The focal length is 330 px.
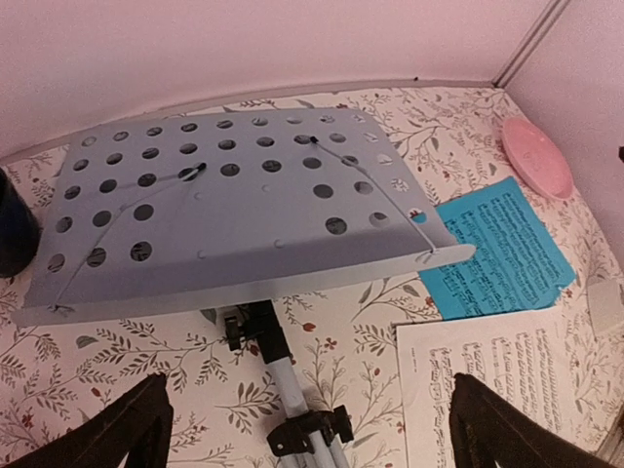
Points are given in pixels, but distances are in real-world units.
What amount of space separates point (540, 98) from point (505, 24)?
0.693 ft

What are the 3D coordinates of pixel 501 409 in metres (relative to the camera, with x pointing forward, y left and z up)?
(0.068, -0.050, -0.046)

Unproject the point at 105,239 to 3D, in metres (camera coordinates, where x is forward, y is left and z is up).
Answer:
(0.255, 0.179, -0.009)

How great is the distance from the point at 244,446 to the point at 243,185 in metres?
0.241

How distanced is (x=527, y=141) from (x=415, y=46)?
30.2cm

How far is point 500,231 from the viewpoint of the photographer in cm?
43.3

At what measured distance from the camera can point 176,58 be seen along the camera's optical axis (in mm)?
355

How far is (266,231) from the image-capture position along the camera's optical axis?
282 mm

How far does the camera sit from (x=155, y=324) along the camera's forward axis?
0.901 feet

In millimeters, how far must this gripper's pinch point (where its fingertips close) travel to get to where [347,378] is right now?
223

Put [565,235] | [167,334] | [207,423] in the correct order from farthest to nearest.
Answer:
[565,235] → [167,334] → [207,423]

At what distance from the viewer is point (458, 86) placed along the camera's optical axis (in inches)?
24.13

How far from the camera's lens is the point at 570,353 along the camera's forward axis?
369mm

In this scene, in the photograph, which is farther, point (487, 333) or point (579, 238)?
point (579, 238)

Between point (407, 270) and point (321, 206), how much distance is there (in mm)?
100

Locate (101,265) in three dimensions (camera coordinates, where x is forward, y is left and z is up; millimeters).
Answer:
(240, 173, -30)

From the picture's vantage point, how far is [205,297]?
0.722 ft

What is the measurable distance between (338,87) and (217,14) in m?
0.229

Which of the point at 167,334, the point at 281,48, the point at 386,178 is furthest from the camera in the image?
the point at 281,48

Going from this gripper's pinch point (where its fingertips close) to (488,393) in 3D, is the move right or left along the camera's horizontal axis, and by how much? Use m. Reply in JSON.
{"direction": "right", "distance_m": 0.050}

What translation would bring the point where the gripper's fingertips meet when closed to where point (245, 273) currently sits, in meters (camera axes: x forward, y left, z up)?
(0.159, 0.050, 0.018)

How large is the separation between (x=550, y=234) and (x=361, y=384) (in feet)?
1.402

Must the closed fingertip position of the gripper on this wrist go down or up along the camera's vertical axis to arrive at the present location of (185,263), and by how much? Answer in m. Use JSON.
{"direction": "up", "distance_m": 0.024}

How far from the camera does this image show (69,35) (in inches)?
9.91

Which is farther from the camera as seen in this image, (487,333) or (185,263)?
(487,333)

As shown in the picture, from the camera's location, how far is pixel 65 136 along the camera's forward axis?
0.338 metres
